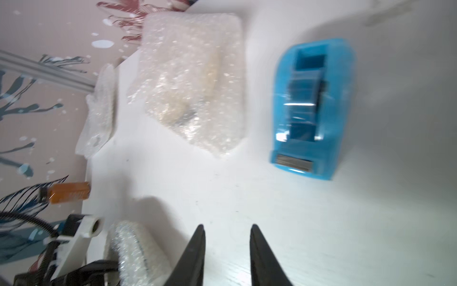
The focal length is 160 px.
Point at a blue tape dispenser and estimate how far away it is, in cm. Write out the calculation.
Pixel: (311, 109)
Edge pixels: (303, 175), (318, 41)
Size in the image = √((318 − 303)² + (175 − 41)²) = 135 px
Real size ≈ 9.3 cm
Distance from the camera = focal length × real size ÷ size in the image = 160 × 9.3 ÷ 135 = 11.0 cm
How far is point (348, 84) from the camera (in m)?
0.106
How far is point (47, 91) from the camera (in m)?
0.546
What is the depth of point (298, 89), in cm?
11.6
